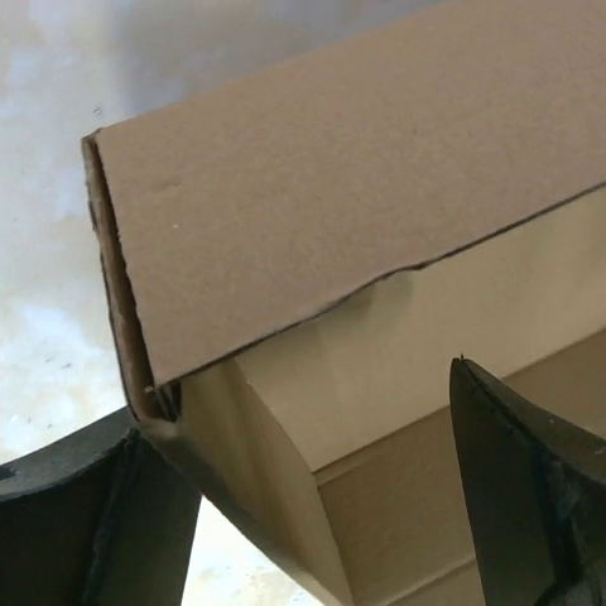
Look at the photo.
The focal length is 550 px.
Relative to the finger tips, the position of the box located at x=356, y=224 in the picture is higher.
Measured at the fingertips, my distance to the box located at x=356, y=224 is 6.5 centimeters.
